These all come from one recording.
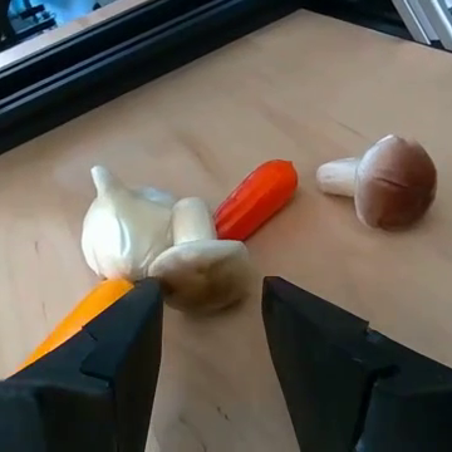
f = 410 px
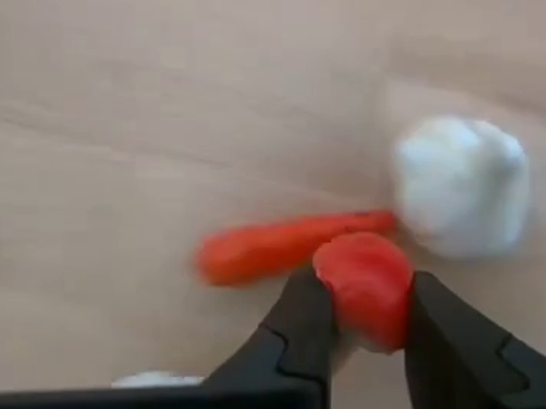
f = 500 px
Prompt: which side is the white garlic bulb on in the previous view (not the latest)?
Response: left

